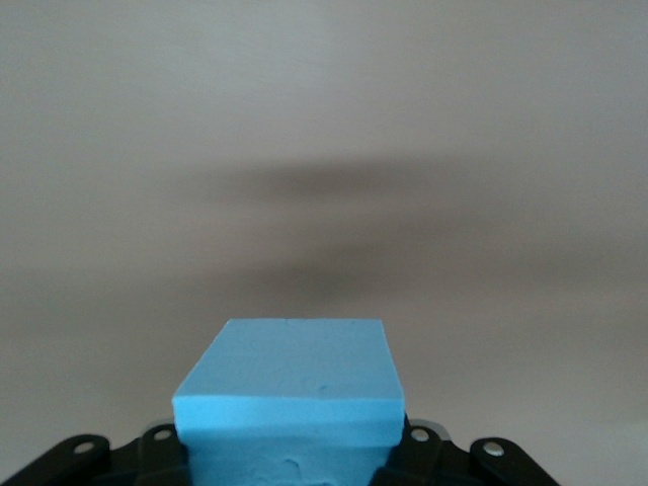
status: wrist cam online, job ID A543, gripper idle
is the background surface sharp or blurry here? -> Blurry, no sharp detail
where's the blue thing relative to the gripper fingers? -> Between the two black fingers
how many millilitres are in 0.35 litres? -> 0.35 litres is 350 millilitres.
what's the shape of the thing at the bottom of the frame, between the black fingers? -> Rectangular block, straight edges
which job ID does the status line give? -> The job ID is A543.
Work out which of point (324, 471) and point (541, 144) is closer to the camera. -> Point (324, 471).
